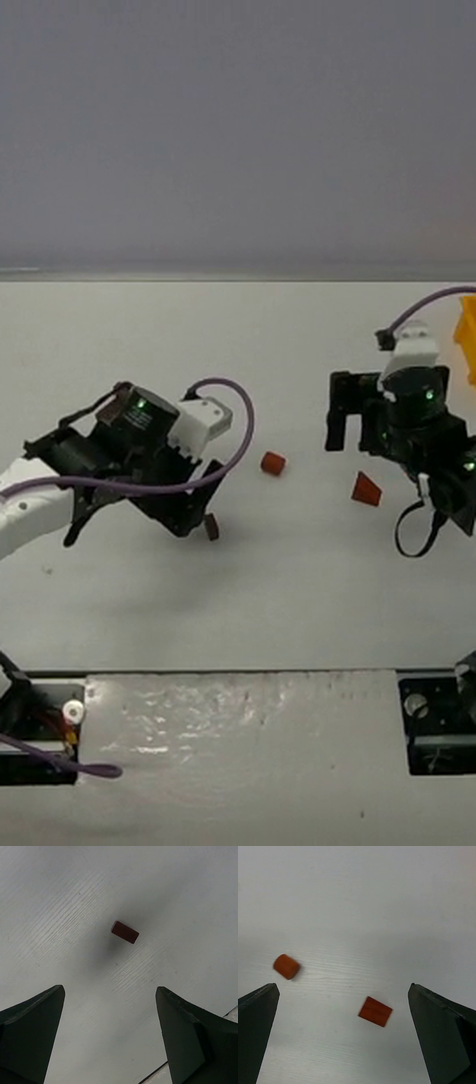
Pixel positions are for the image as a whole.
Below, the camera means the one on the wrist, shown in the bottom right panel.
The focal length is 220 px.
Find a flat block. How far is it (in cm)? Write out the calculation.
Location: (376, 1011)
Opposite edges: (371, 1021), (380, 1002)
Size in the image = √((380 − 371)² + (1021 − 1002)²) = 21 px
True size ≈ 2.9 cm
Depth = focal length × true size / size in the image = 220 × 2.9 / 21 = 30.4 cm
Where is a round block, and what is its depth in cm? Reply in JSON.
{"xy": [286, 965], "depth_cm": 31.8}
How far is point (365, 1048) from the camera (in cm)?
31.1
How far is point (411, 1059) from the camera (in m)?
0.30
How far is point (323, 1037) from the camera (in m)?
0.32
